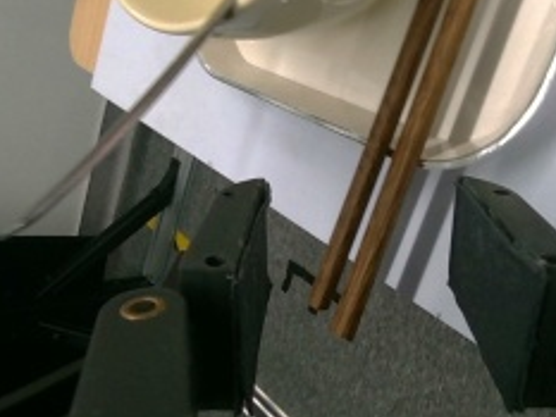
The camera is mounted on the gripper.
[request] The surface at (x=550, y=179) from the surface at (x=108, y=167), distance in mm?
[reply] 1440 millimeters
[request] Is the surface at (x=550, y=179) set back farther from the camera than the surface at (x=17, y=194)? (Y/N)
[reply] N
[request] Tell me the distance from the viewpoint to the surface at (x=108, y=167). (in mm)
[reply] 1466 millimeters
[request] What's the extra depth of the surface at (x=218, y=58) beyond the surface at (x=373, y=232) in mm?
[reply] 69 millimeters
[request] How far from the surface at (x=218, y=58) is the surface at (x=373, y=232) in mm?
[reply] 110 millimeters
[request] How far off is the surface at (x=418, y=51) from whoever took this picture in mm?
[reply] 137 millimeters
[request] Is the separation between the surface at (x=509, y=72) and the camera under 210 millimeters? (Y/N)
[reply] Y
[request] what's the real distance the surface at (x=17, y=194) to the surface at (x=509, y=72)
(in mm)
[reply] 1396 millimeters
